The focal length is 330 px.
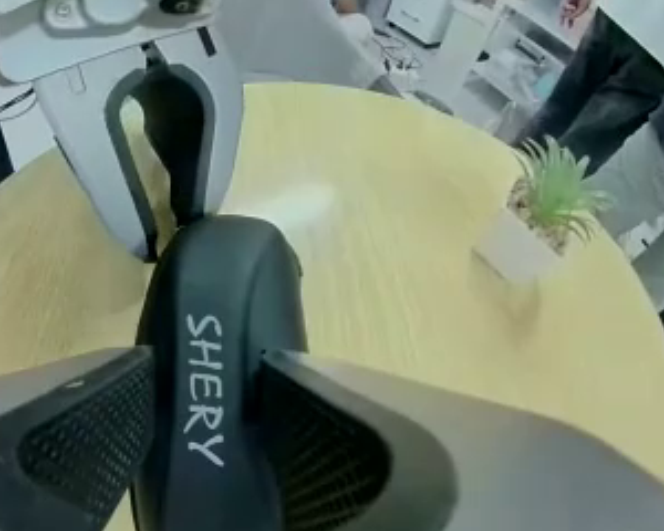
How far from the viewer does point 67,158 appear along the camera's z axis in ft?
0.331

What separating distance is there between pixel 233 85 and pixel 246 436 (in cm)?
15.3

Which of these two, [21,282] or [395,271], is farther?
[395,271]

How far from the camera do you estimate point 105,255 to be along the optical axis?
0.162 metres

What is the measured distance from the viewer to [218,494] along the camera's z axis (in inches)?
4.14

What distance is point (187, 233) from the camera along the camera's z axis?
0.133 metres

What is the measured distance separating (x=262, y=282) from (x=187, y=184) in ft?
0.216

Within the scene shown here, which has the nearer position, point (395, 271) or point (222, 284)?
point (222, 284)

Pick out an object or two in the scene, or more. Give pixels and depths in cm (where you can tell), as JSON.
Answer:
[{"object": "pale wood-grain table", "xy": [439, 302], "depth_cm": 22.0}, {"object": "black glasses case", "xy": [211, 286]}]

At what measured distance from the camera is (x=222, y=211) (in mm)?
203

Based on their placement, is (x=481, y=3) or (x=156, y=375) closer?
(x=156, y=375)

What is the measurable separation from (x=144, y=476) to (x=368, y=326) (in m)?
0.133

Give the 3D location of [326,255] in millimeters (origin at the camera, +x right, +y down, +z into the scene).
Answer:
(-3, -6, 211)

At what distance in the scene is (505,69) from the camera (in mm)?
1722

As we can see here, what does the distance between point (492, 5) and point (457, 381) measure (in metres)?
2.871

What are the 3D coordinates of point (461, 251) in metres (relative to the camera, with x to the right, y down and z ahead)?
(0.091, -0.008, 0.246)

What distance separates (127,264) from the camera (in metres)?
0.165

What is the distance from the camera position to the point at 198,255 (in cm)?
12.4
